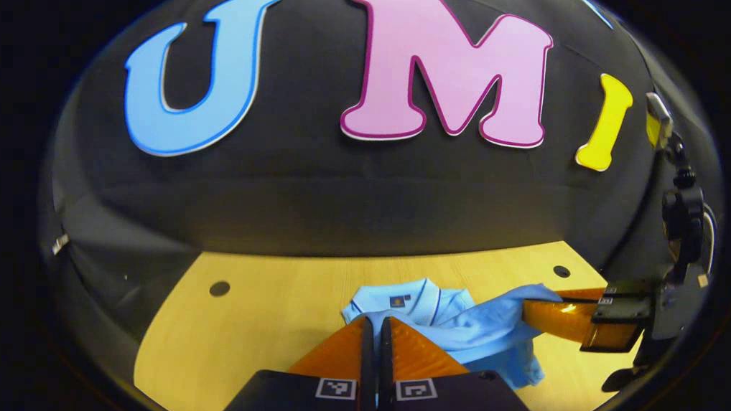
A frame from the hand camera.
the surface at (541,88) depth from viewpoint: 248mm
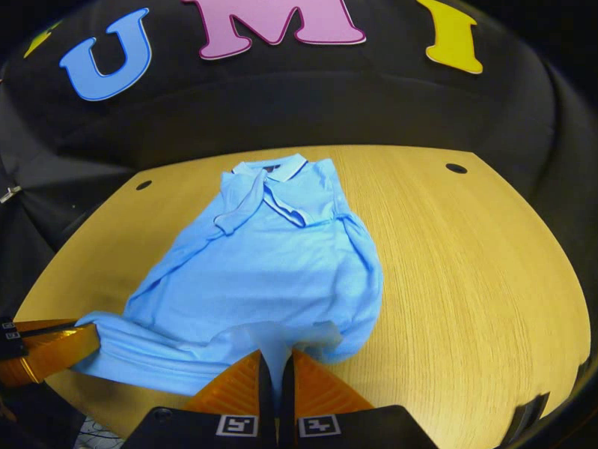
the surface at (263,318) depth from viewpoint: 232mm
